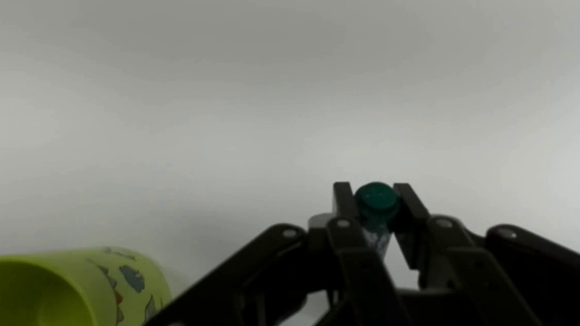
* **cup (x, y):** 94,290
* **the surface at 232,12 distance from lens:** 281 mm
